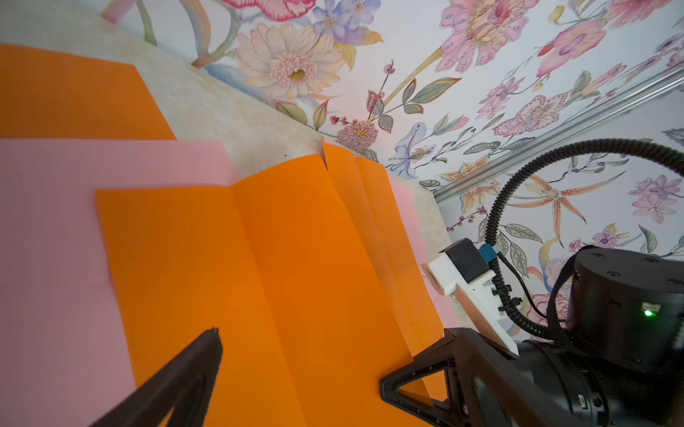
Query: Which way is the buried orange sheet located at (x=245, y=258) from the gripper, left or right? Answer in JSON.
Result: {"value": "left"}
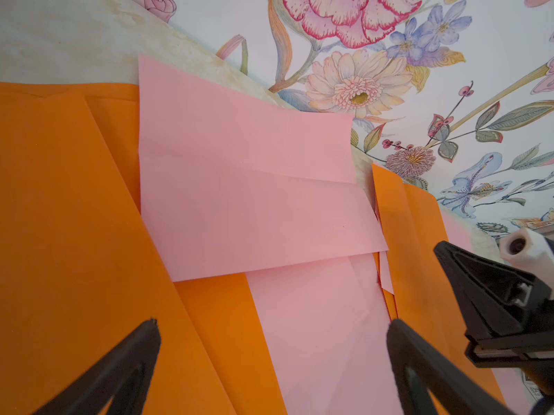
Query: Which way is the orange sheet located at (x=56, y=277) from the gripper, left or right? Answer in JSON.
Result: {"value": "left"}
